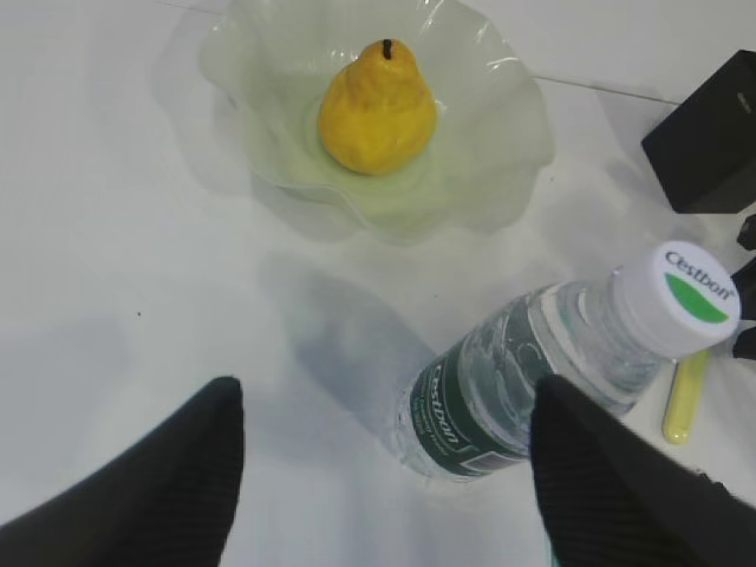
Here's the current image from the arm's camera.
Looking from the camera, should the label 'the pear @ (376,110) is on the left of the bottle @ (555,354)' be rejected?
No
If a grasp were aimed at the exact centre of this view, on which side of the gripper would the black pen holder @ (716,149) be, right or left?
Right
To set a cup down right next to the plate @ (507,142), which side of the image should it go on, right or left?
Right
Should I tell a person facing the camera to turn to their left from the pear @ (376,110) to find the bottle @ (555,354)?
Yes
